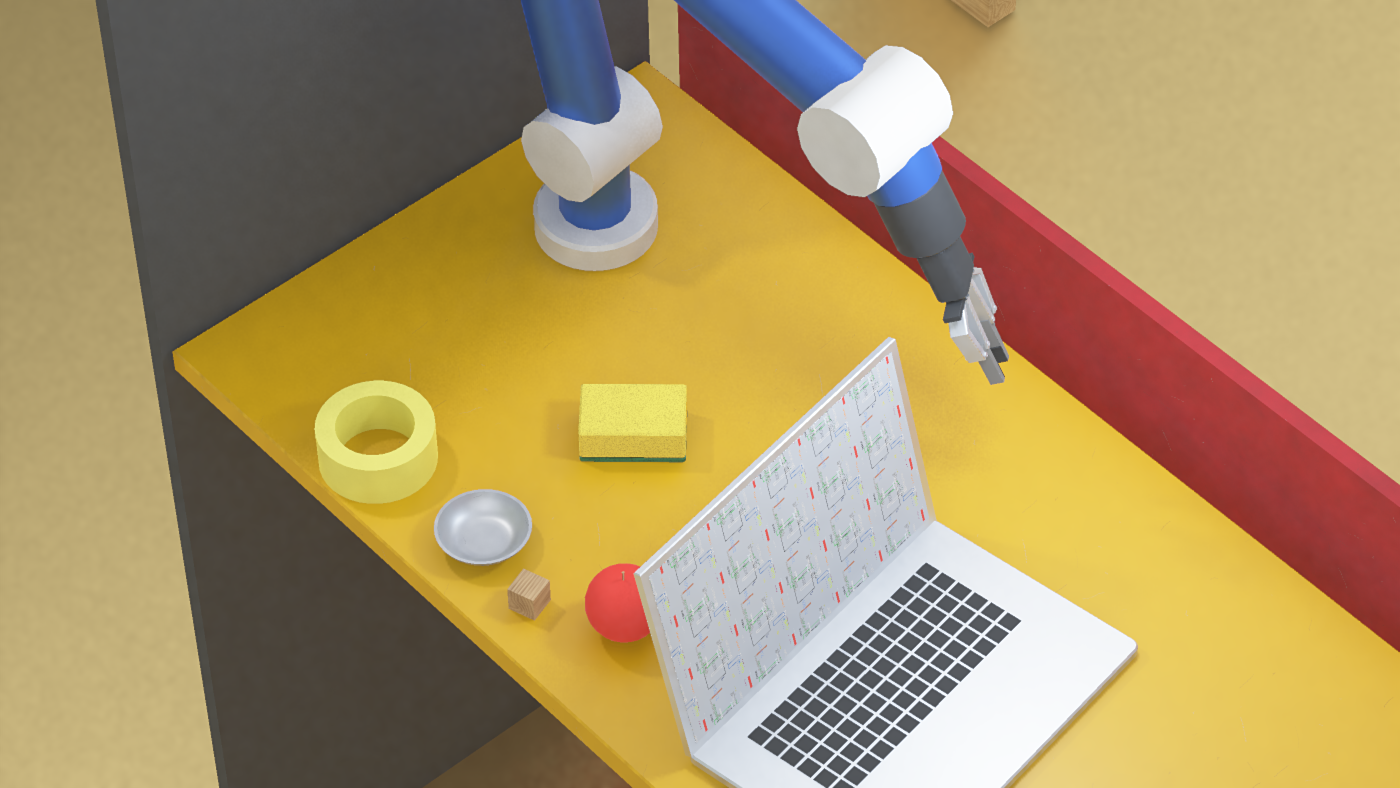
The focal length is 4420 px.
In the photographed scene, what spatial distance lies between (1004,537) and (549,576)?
1.406ft

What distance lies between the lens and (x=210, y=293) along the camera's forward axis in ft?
14.197

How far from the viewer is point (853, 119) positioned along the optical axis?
12.665ft

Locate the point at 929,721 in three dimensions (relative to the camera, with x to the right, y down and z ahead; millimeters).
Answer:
(207, 296, 3994)

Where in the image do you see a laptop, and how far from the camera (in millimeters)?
(861, 619), 4074 millimeters

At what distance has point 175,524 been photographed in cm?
540.5

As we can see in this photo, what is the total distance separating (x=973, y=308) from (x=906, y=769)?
42.7 centimetres

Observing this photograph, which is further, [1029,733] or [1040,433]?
[1040,433]

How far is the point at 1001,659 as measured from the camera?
13.256ft

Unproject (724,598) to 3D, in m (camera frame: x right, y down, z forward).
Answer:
(0.022, 0.182, 3.938)

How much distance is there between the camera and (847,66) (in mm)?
3910

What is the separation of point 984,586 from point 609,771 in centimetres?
113.7

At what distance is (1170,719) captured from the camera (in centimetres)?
400.7

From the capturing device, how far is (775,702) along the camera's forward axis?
401.1 cm

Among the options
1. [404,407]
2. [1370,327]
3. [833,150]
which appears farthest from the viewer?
[1370,327]

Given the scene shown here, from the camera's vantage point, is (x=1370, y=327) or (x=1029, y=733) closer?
(x=1029, y=733)

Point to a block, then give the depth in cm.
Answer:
(529, 594), 407.8 cm

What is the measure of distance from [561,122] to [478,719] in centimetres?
107.3

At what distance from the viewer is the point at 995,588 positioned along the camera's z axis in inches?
161.29
